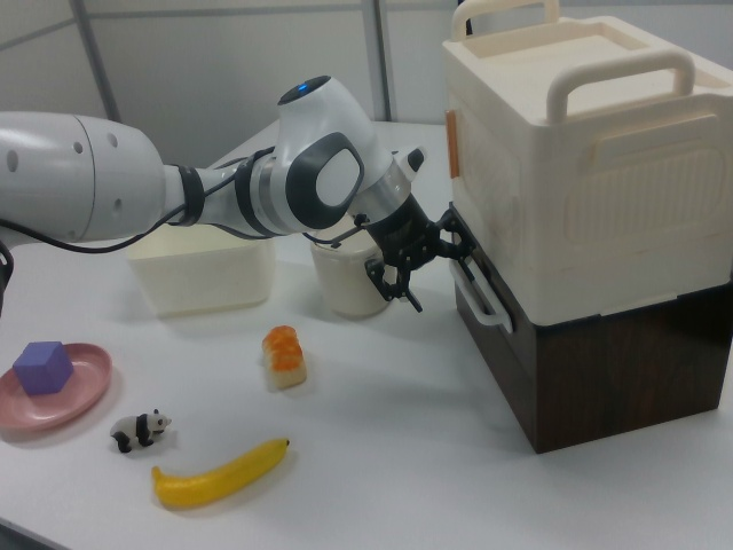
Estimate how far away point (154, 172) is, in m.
0.60
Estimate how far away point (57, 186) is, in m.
0.54
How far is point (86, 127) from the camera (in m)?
0.57
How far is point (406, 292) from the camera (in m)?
0.94
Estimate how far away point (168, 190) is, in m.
0.73
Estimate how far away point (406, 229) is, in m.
0.86
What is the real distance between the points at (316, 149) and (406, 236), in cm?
18.2
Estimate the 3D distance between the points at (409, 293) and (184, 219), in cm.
33.1
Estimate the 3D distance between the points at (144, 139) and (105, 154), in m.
0.05
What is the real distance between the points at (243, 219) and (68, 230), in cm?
25.1
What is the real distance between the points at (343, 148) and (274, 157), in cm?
7.6
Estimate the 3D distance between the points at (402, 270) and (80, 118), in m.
0.46
